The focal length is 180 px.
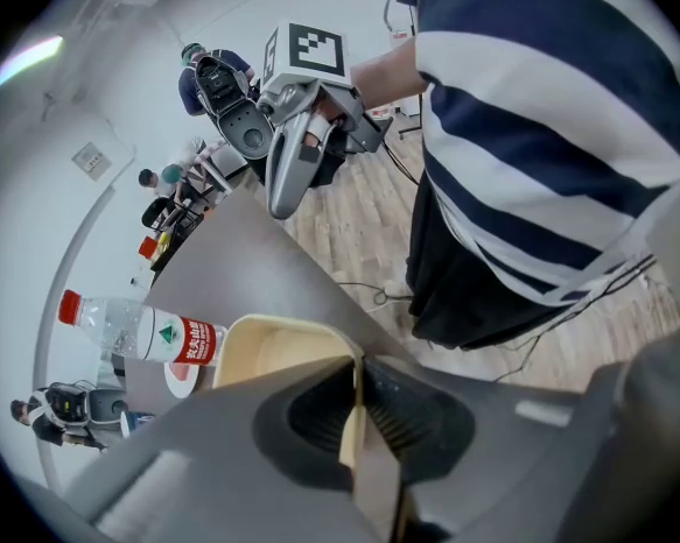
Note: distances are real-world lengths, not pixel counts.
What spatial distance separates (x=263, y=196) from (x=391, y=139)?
1643 mm

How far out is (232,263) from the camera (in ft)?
1.093

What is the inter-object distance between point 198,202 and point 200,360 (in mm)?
3003

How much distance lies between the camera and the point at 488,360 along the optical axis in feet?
2.312

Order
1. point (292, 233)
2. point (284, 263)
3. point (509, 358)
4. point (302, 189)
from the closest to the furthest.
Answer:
point (302, 189), point (284, 263), point (509, 358), point (292, 233)

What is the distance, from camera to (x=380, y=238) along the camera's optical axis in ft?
3.886

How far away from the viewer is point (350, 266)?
116.0cm

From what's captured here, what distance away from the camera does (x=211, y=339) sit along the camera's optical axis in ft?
0.703

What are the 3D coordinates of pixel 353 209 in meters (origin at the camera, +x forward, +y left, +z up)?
(1.373, -0.110, 0.506)

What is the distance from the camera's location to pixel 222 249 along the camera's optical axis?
1.215 ft

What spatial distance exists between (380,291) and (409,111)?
2464 millimetres

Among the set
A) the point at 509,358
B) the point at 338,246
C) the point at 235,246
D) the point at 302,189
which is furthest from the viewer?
the point at 338,246

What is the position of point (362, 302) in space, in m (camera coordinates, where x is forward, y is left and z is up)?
(1.039, -0.132, -0.186)

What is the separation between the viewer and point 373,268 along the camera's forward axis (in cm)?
110.5

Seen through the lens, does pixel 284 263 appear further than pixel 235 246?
No

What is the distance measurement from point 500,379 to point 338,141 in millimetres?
1220

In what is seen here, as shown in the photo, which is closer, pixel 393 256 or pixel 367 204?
pixel 393 256

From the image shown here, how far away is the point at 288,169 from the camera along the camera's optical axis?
0.445 feet

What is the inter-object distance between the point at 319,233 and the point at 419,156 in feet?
4.069

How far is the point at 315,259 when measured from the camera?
1263mm

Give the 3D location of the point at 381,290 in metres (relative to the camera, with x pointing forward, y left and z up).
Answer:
(1.030, -0.251, -0.116)

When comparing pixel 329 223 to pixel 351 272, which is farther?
pixel 329 223

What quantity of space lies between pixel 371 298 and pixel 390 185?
3.244 ft
